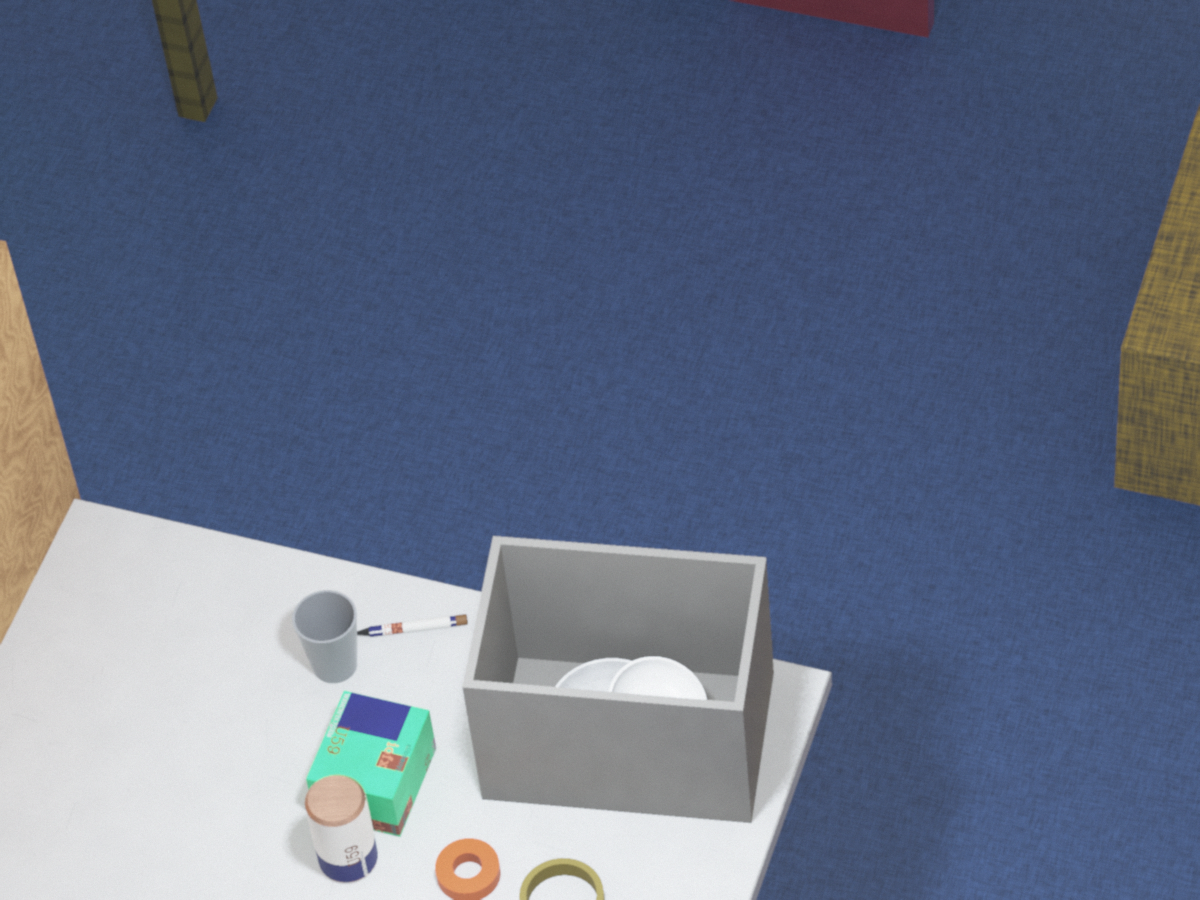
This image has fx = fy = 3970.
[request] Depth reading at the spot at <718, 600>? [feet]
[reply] 14.3 ft
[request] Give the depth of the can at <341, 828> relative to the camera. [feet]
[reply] 13.9 ft
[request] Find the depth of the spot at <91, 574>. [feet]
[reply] 15.1 ft
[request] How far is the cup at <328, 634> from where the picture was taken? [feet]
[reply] 14.8 ft
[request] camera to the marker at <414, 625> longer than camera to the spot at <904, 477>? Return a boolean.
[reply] False
